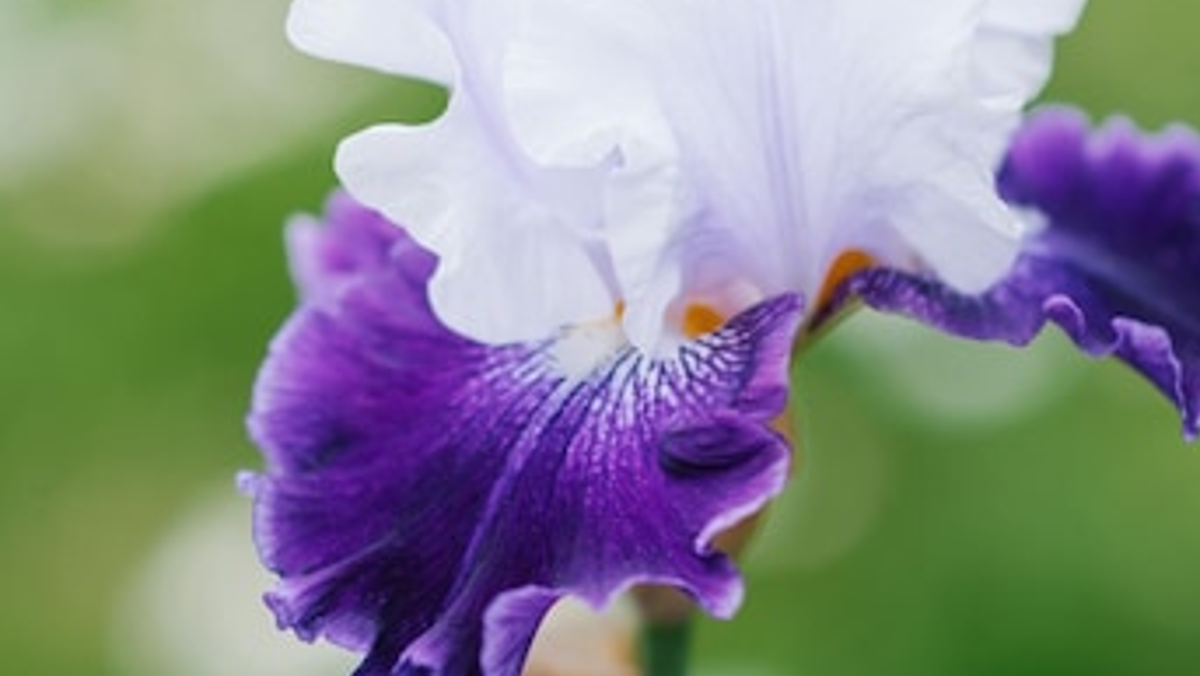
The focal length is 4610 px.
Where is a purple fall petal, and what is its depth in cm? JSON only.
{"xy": [488, 471], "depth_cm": 54.5}
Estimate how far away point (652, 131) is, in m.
0.547
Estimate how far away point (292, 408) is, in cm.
54.4
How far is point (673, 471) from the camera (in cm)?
53.5
